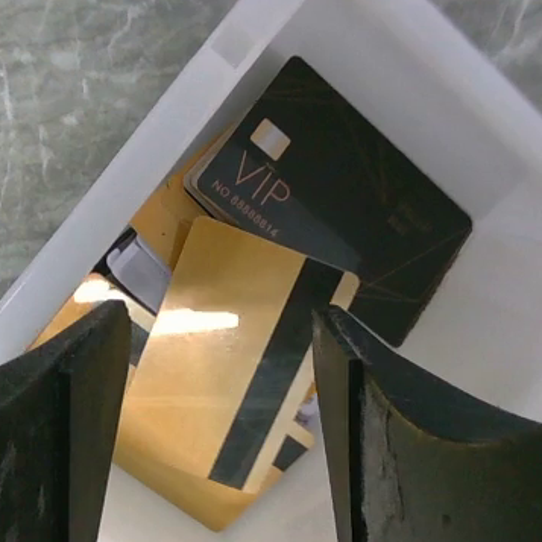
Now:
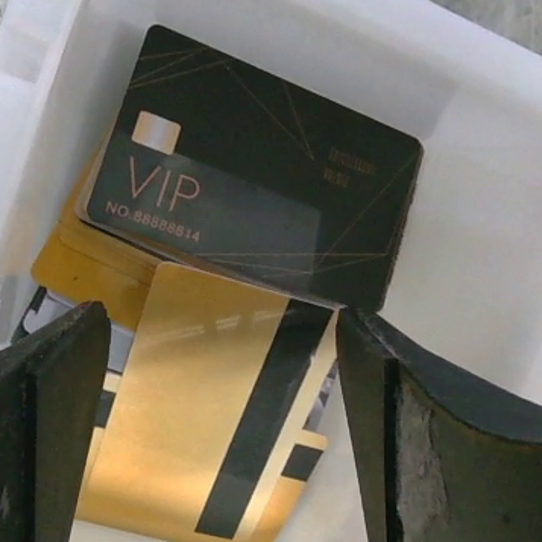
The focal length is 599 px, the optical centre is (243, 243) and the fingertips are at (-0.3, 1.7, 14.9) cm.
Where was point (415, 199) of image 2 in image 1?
[454, 265]
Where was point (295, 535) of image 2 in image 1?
[260, 517]
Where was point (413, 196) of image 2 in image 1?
[453, 262]
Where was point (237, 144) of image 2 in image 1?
[324, 170]
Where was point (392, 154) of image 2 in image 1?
[447, 223]
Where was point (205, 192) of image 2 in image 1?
[292, 199]
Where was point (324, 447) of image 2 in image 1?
[309, 445]
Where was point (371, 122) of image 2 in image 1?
[438, 191]
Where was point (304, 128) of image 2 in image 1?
[385, 176]
